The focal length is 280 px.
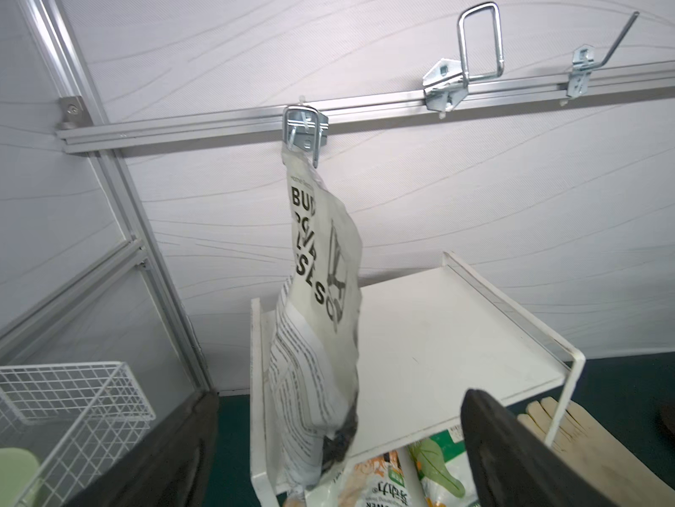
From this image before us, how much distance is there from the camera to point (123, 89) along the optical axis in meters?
0.415

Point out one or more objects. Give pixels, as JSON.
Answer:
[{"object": "black-lettered white plastic fertilizer bag", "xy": [316, 334]}]

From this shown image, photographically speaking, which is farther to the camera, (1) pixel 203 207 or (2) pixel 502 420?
(1) pixel 203 207

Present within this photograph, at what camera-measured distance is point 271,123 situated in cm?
40.2

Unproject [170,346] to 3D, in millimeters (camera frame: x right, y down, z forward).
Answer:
(-339, 177, 586)

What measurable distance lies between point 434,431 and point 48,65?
0.617m

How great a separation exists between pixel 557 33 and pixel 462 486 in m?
0.547

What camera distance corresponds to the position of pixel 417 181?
0.478 metres

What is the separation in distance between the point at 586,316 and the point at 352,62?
2.272 feet

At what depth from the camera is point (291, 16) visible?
37.5cm

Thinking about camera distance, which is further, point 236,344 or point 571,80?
point 236,344

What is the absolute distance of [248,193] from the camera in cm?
48.3

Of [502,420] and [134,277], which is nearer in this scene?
[502,420]

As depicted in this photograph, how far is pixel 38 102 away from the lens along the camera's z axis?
36.7 cm

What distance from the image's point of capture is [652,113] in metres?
0.439

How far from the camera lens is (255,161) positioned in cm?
45.9

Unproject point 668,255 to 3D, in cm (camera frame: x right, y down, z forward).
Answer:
(65.9, 0.4, 55.5)

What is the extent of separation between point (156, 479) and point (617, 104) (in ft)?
2.162
